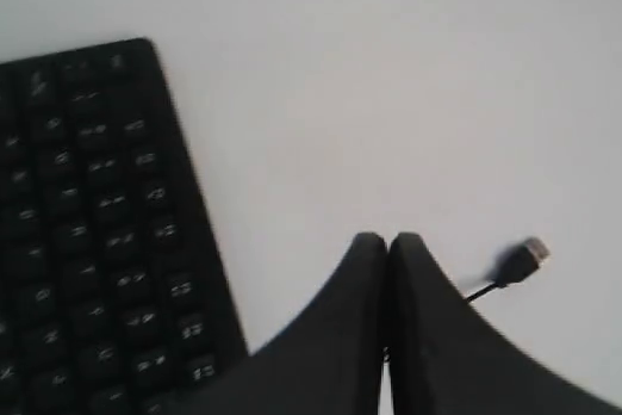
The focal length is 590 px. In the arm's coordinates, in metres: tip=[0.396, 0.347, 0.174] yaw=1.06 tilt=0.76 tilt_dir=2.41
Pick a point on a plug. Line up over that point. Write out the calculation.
Plug: at (524, 262)
Where the gripper would land: (293, 347)
Offset right in the picture ≈ 0.124 m
Offset up in the picture ≈ 0.047 m
Picture right, in the arm's axes = (cos(yaw), sin(yaw)) = (cos(1.06), sin(1.06)) = (0.489, 0.872)
Picture up, in the arm's axes = (-sin(yaw), cos(yaw)) = (-0.872, 0.489)
Move = offset right * picture right + offset up * picture up = 0.124 * (0.489, 0.872) + 0.047 * (-0.872, 0.489) = (0.020, 0.131) m
New position = tip + move = (0.396, 0.347) + (0.020, 0.131) = (0.416, 0.478) m
Length of the move = sqrt(0.020^2 + 0.131^2) = 0.133 m
Lined up before moving (within 0.02 m)? 0.133 >= 0.02, so no
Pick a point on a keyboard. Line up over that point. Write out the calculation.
Keyboard: at (97, 237)
Where the gripper would land: (293, 347)
Offset right in the picture ≈ -0.095 m
Offset up in the picture ≈ 0.044 m
Picture right, in the arm's axes = (cos(yaw), sin(yaw)) = (cos(1.06), sin(1.06)) = (0.489, 0.872)
Picture up, in the arm's axes = (-sin(yaw), cos(yaw)) = (-0.872, 0.489)
Move = offset right * picture right + offset up * picture up = -0.095 * (0.489, 0.872) + 0.044 * (-0.872, 0.489) = (-0.085, -0.061) m
New position = tip + move = (0.396, 0.347) + (-0.085, -0.061) = (0.311, 0.286) m
Length of the move = sqrt((-0.085)^2 + (-0.061)^2) = 0.105 m
Lined up before moving (within 0.02 m)? 0.105 >= 0.02, so no
